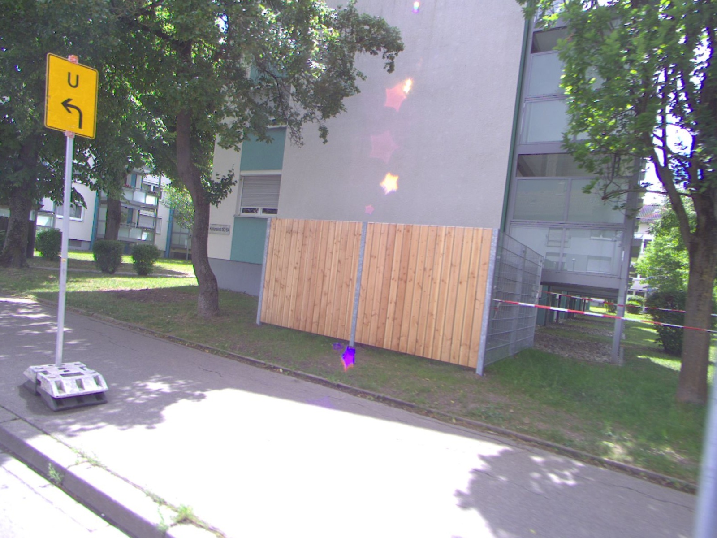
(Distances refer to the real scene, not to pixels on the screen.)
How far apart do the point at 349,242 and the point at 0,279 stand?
9.79 meters

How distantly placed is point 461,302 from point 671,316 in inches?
358

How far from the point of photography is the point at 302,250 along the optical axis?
25.5 feet

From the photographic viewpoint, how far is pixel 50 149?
41.1 ft

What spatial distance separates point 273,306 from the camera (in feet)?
26.3

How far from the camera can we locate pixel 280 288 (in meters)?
7.98

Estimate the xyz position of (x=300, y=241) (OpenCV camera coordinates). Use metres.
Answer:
(-1.02, -0.46, 7.81)

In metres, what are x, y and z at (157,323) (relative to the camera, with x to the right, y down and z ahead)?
(-3.46, 0.90, 7.52)

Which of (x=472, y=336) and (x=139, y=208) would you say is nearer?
(x=472, y=336)

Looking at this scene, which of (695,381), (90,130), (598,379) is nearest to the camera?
(90,130)

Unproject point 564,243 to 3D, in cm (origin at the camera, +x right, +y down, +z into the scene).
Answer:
(433, -51, 938)

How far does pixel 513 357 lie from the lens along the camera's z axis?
7.37m

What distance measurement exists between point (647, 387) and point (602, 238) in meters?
3.63

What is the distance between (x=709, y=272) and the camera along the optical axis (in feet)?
18.5

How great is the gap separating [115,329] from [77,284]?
567 centimetres

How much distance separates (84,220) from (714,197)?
3594 centimetres

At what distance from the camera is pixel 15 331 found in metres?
6.27

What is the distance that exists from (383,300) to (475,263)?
1512mm

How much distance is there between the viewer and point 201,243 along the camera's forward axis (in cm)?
843

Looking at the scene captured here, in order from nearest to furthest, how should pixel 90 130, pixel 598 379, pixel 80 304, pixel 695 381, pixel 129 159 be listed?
pixel 90 130, pixel 695 381, pixel 598 379, pixel 129 159, pixel 80 304

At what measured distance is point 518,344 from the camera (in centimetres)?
768

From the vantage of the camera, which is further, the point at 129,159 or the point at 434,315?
the point at 129,159
